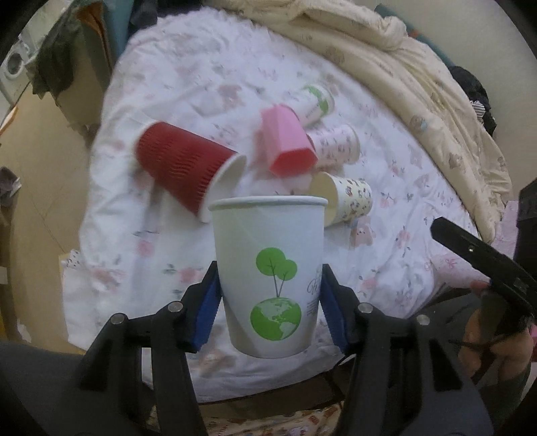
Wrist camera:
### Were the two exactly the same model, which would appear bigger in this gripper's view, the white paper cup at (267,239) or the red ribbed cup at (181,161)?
the white paper cup

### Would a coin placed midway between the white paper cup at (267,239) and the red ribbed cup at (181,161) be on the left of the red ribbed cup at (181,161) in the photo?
no

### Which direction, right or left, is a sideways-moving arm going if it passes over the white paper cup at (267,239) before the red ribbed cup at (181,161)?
left

